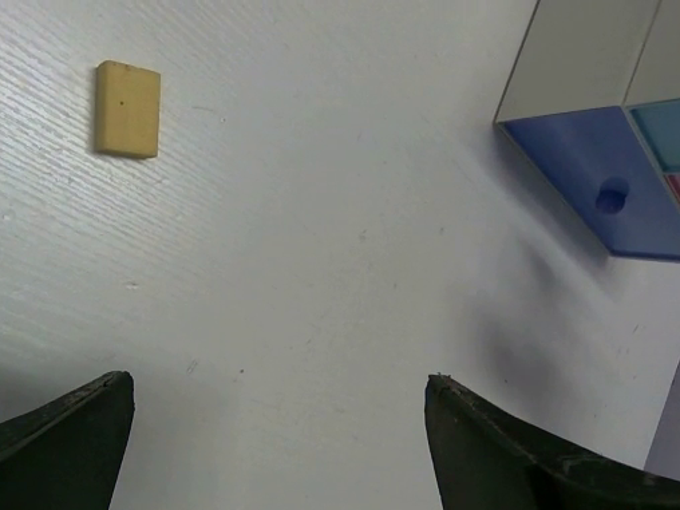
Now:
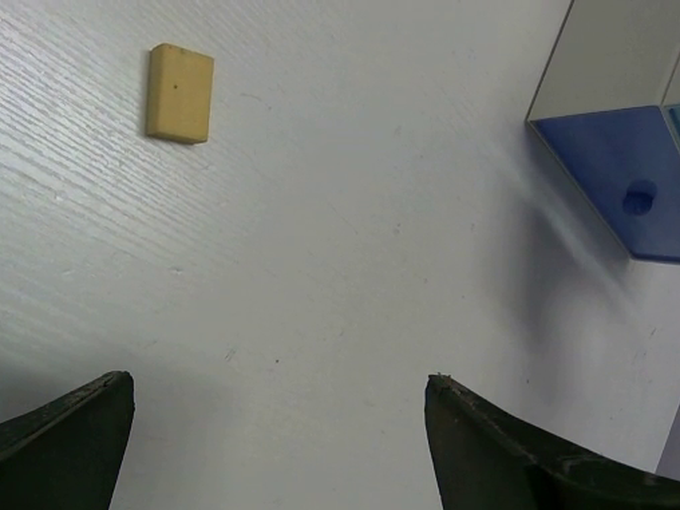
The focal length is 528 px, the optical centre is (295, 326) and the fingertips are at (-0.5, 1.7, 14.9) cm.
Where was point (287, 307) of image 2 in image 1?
[250, 317]
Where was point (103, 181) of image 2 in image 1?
[52, 199]
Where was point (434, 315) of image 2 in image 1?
[405, 320]
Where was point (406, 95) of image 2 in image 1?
[367, 102]
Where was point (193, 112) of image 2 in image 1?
[141, 127]
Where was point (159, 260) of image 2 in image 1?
[115, 275]
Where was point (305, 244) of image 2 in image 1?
[267, 253]
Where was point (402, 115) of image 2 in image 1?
[363, 122]
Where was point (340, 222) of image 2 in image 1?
[303, 231]
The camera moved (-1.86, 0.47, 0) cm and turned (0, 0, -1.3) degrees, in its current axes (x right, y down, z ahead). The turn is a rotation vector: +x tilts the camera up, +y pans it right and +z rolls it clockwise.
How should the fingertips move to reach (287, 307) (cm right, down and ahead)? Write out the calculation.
Match in image 1: (250, 317)
Lens distortion: small
Without the rotation = (250, 317) rotated by (0, 0, 1.3) degrees = (250, 316)
Parallax in x = 250 - 287 = -37 px
Pixels from centre = 250 - 295 = -45 px
Depth = (focal length * move right - pixels from centre * move ahead) / parallax = (528 * (-1.86) - (-45) * 0) / (-37) = (-982.08 - 0) / (-37) = -982.08 / (-37) = 26.5 cm
Right of the camera = (x - centre x) * depth / focal length = (287 - 295) * 26.5 / 528 = -0.4 cm
Down from the camera = (y - centre y) * depth / focal length = (307 - 326) * 26.5 / 528 = -1.0 cm
From the fingertips = (right, down, depth) - fingertips = (-0.4, -1.0, 26.5) - (-0.5, 1.7, 14.9) = (0.1, -2.7, 11.6) cm
Would closing now pinch that exact spot? no
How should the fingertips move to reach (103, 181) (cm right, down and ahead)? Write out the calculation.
Match in image 1: (52, 199)
Lens distortion: small
Without the rotation = (52, 199) rotated by (0, 0, 1.3) degrees = (55, 194)
Parallax in x = 55 - 103 = -48 px
Pixels from centre = 55 - 295 = -240 px
Depth = (focal length * move right - pixels from centre * move ahead) / parallax = (528 * (-1.86) - (-240) * 0) / (-48) = (-982.08 - 0) / (-48) = -982.08 / (-48) = 20.5 cm
Right of the camera = (x - centre x) * depth / focal length = (103 - 295) * 20.5 / 528 = -7.5 cm
Down from the camera = (y - centre y) * depth / focal length = (181 - 326) * 20.5 / 528 = -5.6 cm
From the fingertips = (right, down, depth) - fingertips = (-7.5, -5.6, 20.5) - (-0.5, 1.7, 14.9) = (-7.0, -7.3, 5.6) cm
Would closing now pinch that exact spot? no
